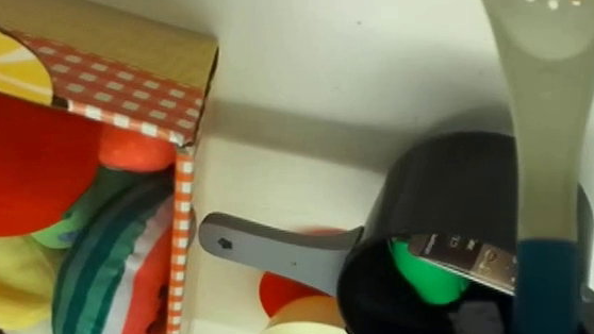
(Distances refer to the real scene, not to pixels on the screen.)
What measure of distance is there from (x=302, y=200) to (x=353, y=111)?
0.228 feet

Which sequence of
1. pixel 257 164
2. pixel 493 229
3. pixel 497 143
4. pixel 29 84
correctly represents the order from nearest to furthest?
pixel 29 84 → pixel 493 229 → pixel 497 143 → pixel 257 164

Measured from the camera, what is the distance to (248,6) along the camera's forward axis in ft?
1.226

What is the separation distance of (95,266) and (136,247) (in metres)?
0.021

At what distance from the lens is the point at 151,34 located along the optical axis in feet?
1.219

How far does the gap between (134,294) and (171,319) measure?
0.022 meters

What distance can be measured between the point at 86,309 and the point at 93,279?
1.6 centimetres

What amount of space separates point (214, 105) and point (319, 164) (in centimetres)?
6.2

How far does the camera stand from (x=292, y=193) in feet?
1.430

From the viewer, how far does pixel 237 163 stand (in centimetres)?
43.3

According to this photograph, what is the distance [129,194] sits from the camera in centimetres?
38.1

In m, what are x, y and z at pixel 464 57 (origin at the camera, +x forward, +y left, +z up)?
(0.358, -0.077, 0.050)

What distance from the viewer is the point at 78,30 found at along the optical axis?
1.165 feet

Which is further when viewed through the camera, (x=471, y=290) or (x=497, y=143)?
(x=471, y=290)

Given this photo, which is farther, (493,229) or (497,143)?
(497,143)

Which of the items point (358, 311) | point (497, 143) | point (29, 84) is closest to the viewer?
point (29, 84)

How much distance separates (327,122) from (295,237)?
0.068 meters

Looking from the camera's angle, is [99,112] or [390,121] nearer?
[99,112]

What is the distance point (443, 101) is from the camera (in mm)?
375

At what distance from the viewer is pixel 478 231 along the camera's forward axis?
0.314 m

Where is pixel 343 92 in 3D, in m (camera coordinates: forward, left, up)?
(0.388, -0.023, 0.036)

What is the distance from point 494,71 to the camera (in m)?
0.359

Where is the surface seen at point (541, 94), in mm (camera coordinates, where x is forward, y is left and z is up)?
(166, -53, 16)
